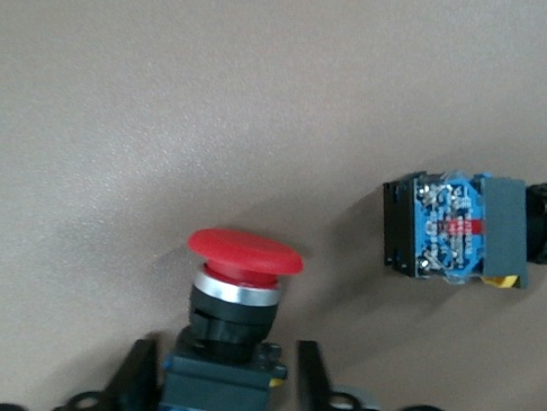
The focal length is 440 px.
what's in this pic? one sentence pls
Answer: A wrist or gripper camera view of a red mushroom-head push button near the black gripper parts, with a blue and dark grey switch-like part off to the right on a plain surface.
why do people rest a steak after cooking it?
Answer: Resting helps the meat hold on to its juices when it's cut.
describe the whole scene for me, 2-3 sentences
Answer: A red mushroom-head push button with a silver collar and dark body sits at the bottom of the view, between black gripper parts. To the right, a switch-like part with a blue and dark grey body, screw terminals and a bit of red lies partly out of frame. Both are on a plain greyish-beige surface with soft shadows.
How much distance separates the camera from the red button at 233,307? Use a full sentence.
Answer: The estimated depth of the red button at 233,307 from the camera is 13.7 cm.
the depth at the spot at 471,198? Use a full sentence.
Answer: Relative to the camera, the spot at 471,198 sits at a depth of 14.7 cm.
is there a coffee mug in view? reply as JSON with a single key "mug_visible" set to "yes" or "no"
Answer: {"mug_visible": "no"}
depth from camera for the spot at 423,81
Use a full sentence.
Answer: Measured from the camera, the spot at 423,81 is 17.6 cm away.
